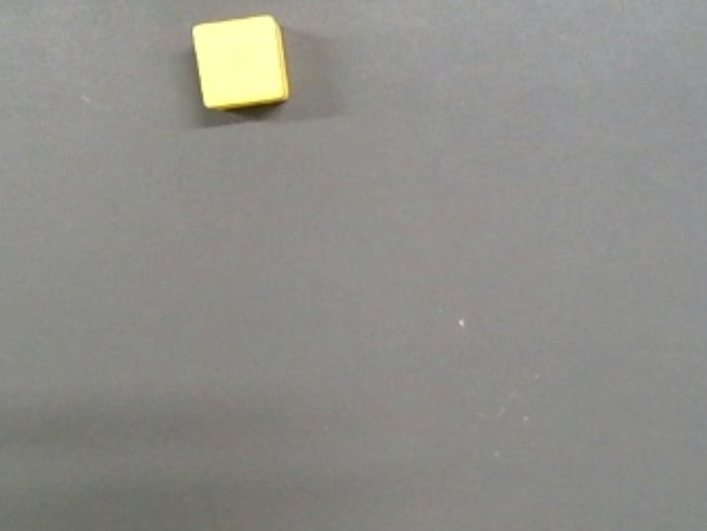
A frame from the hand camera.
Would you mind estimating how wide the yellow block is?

around 0.052 m

